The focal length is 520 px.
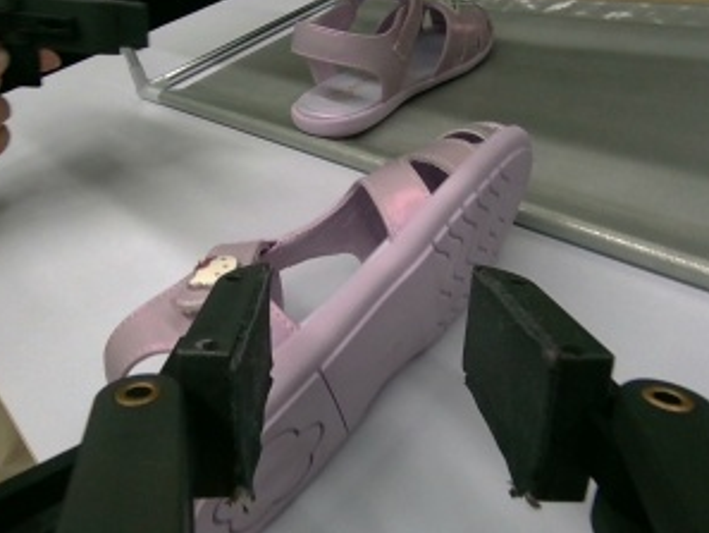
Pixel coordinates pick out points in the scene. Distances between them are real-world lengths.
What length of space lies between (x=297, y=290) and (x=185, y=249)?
7.4 cm

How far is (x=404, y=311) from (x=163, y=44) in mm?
497

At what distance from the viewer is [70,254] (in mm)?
279

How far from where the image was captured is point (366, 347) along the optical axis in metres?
0.147

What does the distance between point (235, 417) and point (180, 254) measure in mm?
205

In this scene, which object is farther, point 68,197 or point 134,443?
point 68,197

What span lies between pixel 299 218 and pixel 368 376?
13.2 centimetres

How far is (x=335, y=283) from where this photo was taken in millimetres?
231

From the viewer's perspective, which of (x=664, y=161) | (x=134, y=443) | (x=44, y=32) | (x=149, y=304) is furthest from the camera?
(x=664, y=161)

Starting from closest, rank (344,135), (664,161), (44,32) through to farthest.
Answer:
(44,32) < (664,161) < (344,135)

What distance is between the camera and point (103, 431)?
0.061 metres

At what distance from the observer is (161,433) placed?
6.1cm

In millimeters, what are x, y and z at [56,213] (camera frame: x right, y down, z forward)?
(-189, -33, 315)

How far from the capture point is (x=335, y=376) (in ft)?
0.463

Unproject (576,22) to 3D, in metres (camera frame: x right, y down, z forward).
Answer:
(0.164, -0.181, 0.395)

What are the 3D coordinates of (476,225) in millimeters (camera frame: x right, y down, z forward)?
(38, -13, 167)

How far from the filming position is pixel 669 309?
0.645 feet

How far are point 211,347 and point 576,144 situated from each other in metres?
0.257

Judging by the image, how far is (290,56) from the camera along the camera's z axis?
440 millimetres

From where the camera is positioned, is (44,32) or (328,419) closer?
(328,419)

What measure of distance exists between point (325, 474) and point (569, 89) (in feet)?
0.894

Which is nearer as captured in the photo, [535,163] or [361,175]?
[535,163]

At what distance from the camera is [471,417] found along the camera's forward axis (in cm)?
17.6
